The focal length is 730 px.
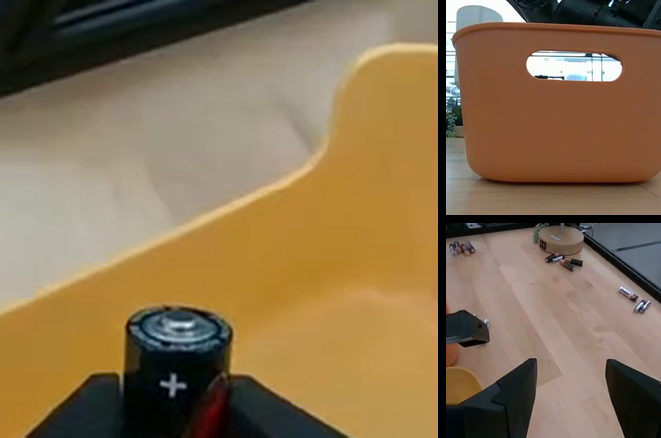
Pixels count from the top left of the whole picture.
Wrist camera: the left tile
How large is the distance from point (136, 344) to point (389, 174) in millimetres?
139

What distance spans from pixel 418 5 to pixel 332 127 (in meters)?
0.174

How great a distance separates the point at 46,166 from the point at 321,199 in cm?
12.7

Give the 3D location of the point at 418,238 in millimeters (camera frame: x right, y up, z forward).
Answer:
(57, -6, 223)

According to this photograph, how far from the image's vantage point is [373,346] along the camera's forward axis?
0.222 metres

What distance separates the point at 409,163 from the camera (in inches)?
8.39

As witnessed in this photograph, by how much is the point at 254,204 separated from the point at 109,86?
14.7 centimetres

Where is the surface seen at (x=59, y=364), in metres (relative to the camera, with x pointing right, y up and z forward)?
(-0.044, -0.041, 0.198)

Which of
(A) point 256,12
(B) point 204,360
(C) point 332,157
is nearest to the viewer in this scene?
(B) point 204,360

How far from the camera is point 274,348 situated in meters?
0.222

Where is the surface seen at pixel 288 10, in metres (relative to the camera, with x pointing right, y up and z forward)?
(0.031, 0.098, 0.363)

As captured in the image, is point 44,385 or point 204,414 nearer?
point 204,414

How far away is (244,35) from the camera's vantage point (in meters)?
0.351

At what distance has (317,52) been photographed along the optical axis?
13.28 inches

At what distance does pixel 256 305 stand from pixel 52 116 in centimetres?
14.5

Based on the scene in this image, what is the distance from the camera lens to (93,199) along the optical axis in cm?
27.9

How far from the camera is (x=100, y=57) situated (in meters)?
0.339

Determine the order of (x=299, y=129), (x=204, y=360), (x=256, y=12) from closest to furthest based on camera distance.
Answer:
1. (x=204, y=360)
2. (x=299, y=129)
3. (x=256, y=12)

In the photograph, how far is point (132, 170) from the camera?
0.291 metres

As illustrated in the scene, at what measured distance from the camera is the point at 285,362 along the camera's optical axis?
0.219 meters

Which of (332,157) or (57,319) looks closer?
(57,319)

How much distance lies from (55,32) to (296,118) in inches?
4.58
